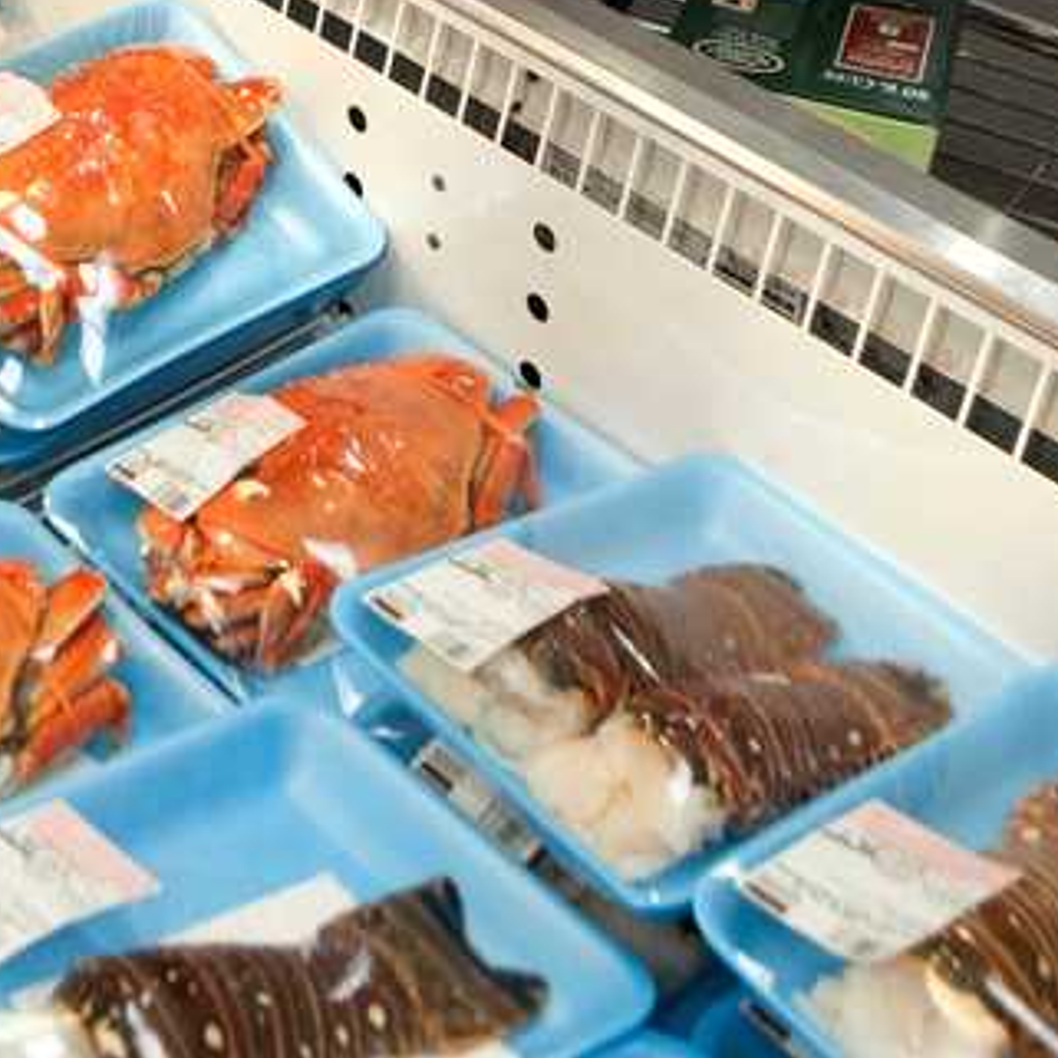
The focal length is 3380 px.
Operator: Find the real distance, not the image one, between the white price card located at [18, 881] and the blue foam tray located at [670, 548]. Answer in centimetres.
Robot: I get 31 centimeters.
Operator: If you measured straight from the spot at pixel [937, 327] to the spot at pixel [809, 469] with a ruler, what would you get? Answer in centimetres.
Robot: About 10 centimeters, straight-line.
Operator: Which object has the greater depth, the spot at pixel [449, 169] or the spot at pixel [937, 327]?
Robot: My answer is the spot at pixel [449, 169].
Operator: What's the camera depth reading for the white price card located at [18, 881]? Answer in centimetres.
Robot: 115 centimeters.
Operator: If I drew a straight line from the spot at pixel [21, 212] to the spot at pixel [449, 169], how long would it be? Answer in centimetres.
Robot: About 18 centimeters, straight-line.
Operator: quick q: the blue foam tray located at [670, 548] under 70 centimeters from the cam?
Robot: No
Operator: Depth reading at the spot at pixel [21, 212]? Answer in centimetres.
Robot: About 142 centimeters.
